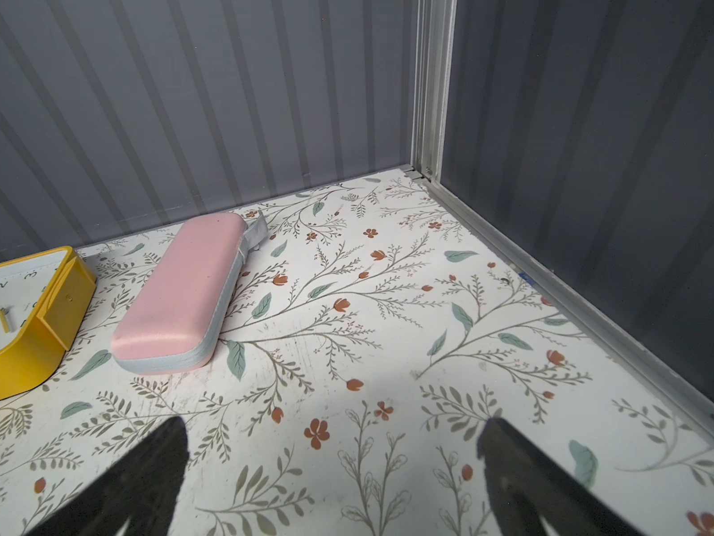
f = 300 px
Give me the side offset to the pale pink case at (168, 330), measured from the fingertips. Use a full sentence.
The arm's lateral step to align the jaws with the pale pink case is 5.0 inches to the left.
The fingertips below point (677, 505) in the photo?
No.
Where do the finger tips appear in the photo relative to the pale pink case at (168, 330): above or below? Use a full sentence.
In the photo, the finger tips are below the pale pink case at (168, 330).
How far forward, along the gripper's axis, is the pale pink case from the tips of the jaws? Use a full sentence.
Only counting the approach direction, the pale pink case is forward of the fingertip plane by 4.6 inches.
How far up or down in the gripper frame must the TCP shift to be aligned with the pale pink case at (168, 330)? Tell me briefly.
It's 2.1 inches down.
